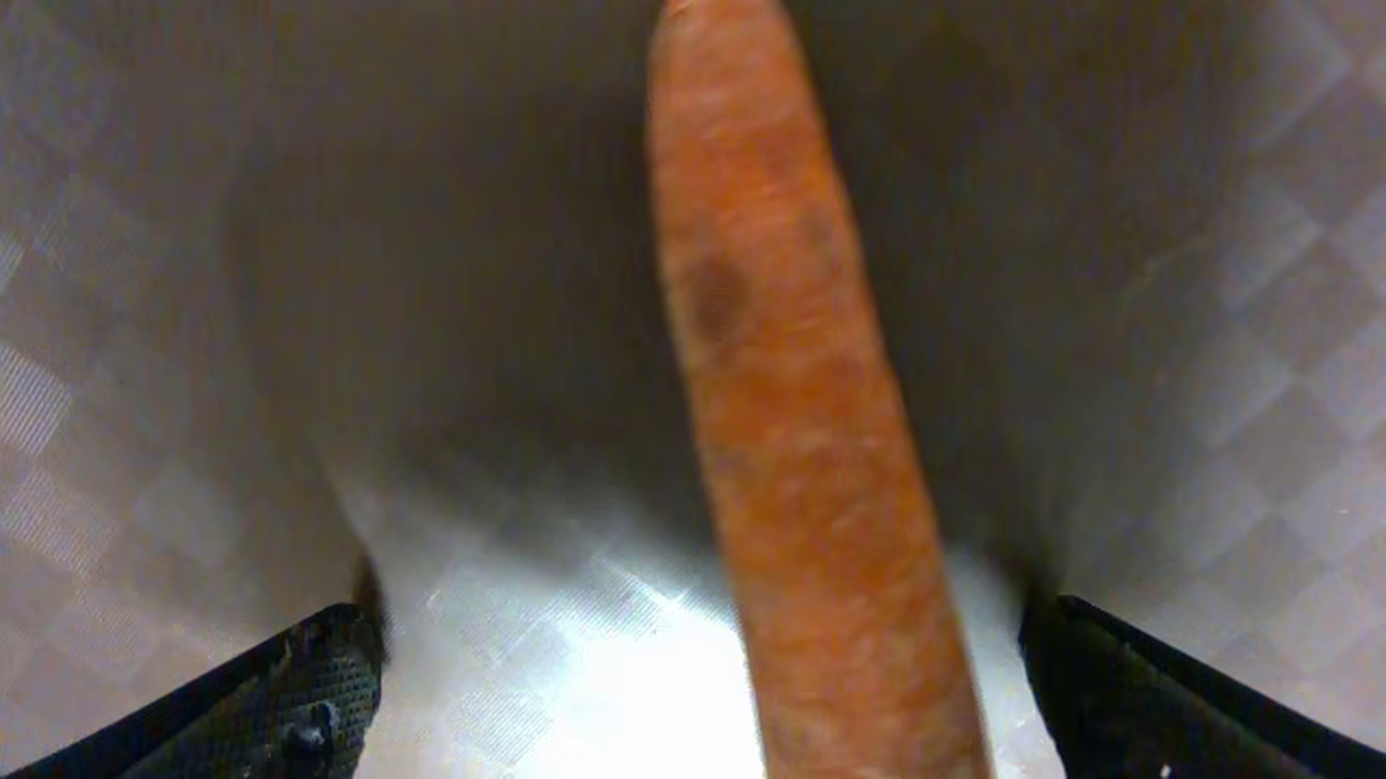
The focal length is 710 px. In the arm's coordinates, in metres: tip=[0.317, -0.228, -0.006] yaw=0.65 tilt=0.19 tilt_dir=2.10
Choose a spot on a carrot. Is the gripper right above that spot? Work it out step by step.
Carrot: at (802, 431)
Where the gripper would land: (691, 631)
Offset right in the image ≈ 0.009 m
Offset up in the image ≈ 0.037 m
Image right, in the arm's axes = (cos(yaw), sin(yaw)) = (cos(0.65), sin(0.65)) = (0.796, 0.605)
Image up, in the arm's axes = (-sin(yaw), cos(yaw)) = (-0.605, 0.796)
Move = offset right · image right + offset up · image up = 0.009 · (0.796, 0.605) + 0.037 · (-0.605, 0.796) = (-0.015, 0.035) m
Target = tip + move = (0.317, -0.228) + (-0.015, 0.035) = (0.302, -0.193) m
Distance to move = √((-0.015)² + 0.035²) = 0.038 m
Lined up (within 0.02 m)? 0.038 ≥ 0.02, so no
